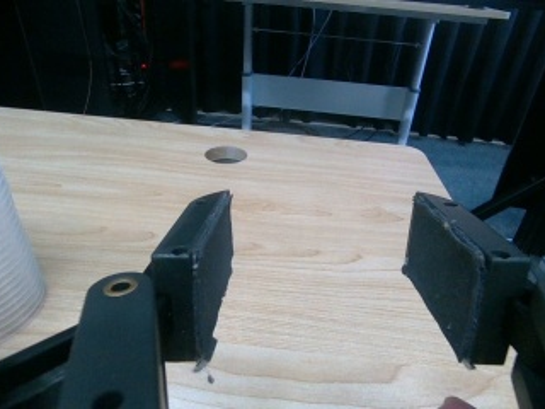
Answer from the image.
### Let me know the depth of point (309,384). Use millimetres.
200 millimetres.

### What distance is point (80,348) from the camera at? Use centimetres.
5.4 centimetres.

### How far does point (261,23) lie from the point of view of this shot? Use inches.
76.8 inches.

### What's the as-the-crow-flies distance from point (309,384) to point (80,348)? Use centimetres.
17.2 centimetres.

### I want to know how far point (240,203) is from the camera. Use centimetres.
35.3 centimetres.

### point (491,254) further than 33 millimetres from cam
Yep.

